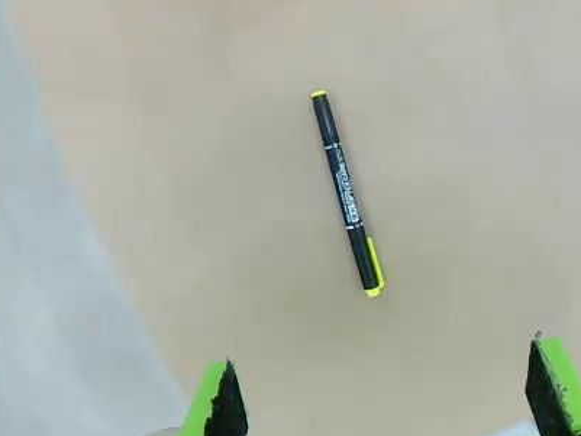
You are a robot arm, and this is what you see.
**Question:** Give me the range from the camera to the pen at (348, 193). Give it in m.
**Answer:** Around 0.321 m.

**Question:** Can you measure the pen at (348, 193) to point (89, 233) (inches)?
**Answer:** Looks like 47.3 in.

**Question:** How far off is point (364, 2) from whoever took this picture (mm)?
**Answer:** It's 303 mm away.

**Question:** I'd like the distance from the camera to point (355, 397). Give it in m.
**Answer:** Roughly 0.358 m.

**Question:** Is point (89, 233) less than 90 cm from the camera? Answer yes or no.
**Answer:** No

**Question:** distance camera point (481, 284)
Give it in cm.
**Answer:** Somewhere near 32.5 cm.

